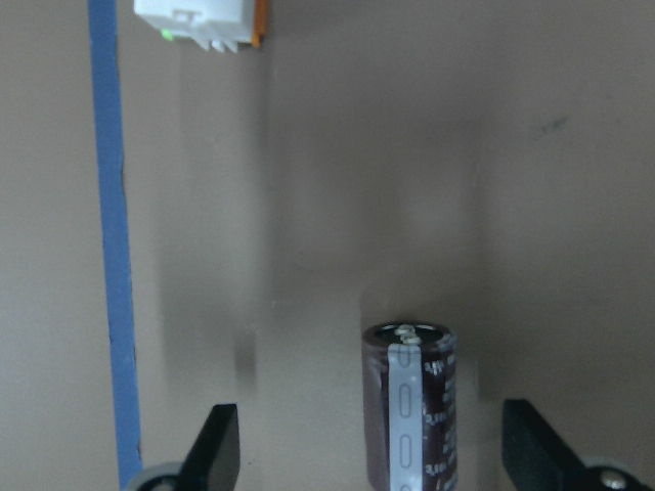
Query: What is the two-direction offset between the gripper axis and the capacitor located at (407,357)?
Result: 1.1 cm to the right, then 2.6 cm up.
